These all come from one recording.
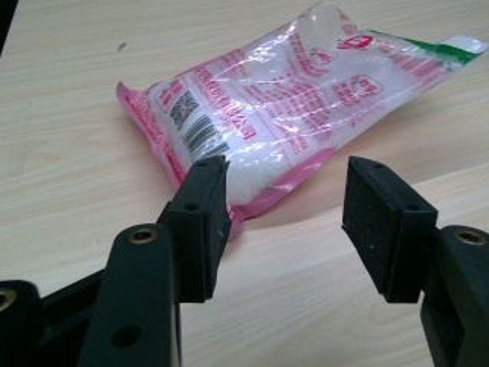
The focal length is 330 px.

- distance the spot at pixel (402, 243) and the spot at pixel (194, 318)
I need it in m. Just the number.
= 0.119
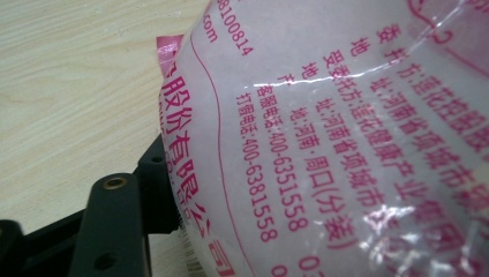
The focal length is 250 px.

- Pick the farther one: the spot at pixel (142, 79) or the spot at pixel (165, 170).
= spot at pixel (142, 79)
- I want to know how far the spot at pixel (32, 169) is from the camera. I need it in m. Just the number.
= 0.117
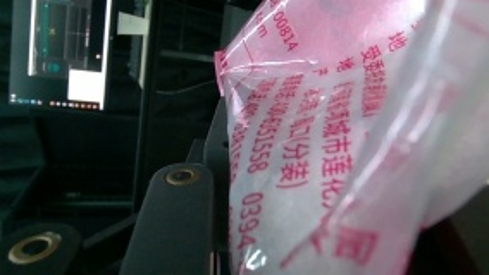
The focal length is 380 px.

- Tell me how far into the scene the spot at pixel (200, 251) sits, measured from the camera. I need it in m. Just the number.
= 0.061
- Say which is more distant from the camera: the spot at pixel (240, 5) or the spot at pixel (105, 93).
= spot at pixel (105, 93)
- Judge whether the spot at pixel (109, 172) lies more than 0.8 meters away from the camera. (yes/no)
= yes
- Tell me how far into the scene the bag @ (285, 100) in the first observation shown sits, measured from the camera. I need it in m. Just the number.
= 0.195
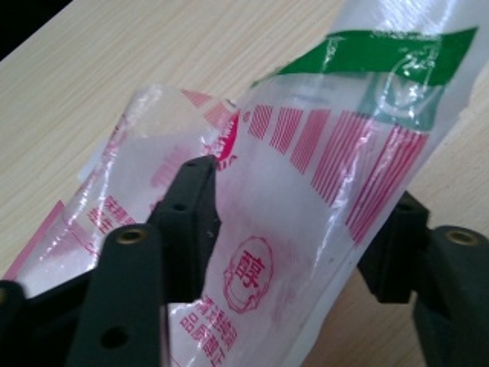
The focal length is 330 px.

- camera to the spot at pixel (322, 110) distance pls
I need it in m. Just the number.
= 0.076
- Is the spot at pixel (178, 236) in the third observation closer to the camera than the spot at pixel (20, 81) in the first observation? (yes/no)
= yes
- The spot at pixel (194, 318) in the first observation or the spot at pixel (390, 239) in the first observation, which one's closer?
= spot at pixel (390, 239) in the first observation
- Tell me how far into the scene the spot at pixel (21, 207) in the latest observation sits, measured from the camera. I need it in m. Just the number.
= 0.225
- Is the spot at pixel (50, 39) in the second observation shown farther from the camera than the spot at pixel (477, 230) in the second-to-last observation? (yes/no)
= yes
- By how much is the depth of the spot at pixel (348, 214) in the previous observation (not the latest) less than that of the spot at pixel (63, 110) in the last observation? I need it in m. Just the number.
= 0.195
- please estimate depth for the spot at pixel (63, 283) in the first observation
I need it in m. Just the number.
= 0.179
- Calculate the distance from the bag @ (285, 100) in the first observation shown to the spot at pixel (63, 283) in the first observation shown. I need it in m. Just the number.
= 0.158
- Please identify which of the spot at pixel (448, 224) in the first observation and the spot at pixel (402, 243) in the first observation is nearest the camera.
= spot at pixel (402, 243) in the first observation
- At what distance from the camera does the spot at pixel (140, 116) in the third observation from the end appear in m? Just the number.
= 0.128
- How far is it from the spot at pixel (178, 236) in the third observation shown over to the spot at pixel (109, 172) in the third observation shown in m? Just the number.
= 1.931
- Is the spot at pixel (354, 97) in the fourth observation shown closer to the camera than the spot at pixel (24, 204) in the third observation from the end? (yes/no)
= yes
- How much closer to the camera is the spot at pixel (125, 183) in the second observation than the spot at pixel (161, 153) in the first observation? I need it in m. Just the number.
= 0.134
